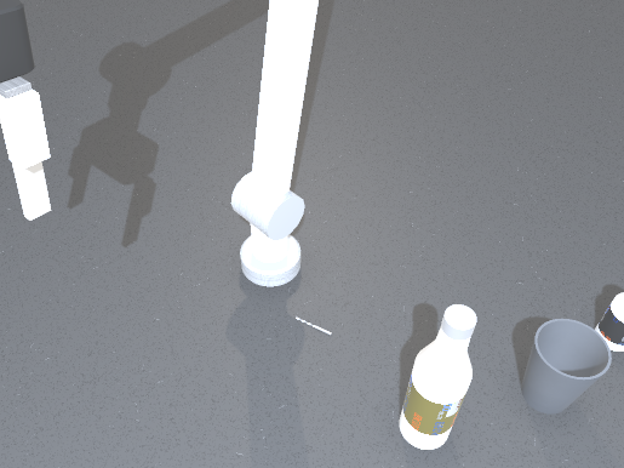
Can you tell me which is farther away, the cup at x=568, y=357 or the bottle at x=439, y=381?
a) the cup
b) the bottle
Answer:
a
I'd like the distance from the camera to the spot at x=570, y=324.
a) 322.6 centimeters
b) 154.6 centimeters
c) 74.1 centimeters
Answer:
c
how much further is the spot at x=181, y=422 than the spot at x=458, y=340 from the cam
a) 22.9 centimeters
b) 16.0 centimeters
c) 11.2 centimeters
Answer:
b
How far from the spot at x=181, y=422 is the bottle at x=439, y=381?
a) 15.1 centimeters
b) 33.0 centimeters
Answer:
b
